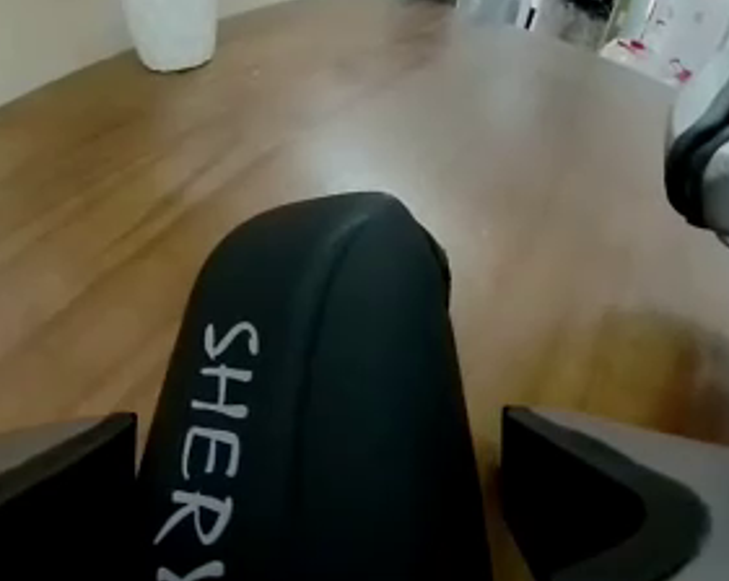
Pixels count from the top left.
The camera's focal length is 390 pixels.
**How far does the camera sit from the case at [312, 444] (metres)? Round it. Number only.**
0.09

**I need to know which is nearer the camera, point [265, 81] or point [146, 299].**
point [146, 299]

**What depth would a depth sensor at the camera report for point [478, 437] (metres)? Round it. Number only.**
0.12

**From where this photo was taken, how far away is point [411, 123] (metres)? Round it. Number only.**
0.23

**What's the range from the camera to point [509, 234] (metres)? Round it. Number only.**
0.18

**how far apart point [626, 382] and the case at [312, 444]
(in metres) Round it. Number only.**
0.12

